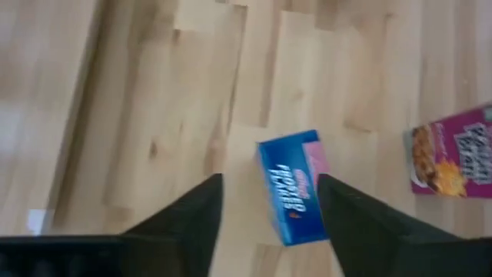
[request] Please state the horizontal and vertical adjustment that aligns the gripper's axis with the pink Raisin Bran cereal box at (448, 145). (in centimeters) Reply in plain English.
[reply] It's 17.5 cm to the right and 2.7 cm down in the gripper's frame.
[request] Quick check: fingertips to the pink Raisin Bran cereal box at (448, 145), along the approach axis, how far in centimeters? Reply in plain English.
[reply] Roughly 11.8 cm ahead of the tips.
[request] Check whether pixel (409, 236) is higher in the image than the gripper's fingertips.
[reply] No.
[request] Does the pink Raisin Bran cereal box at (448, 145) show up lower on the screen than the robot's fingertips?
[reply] No.
